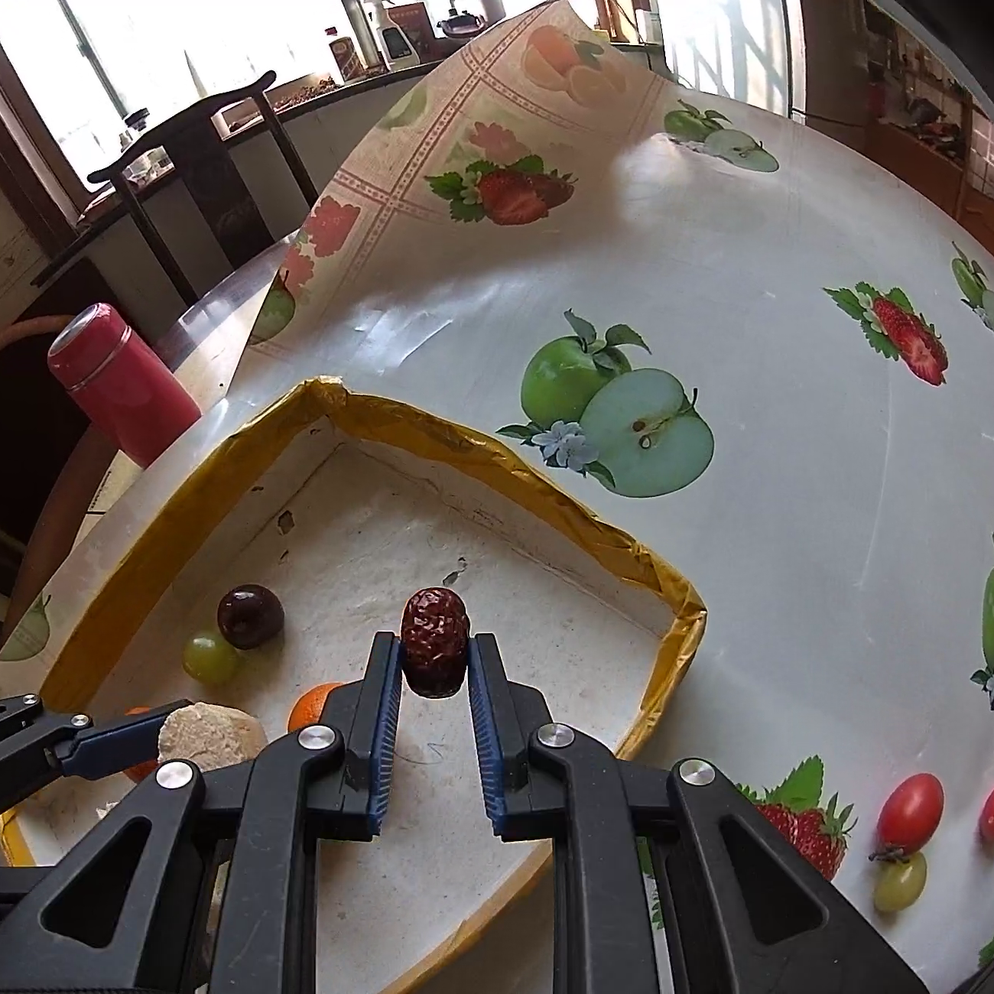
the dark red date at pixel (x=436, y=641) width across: 2 cm
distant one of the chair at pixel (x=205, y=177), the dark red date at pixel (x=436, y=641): the chair
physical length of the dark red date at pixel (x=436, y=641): 3 cm
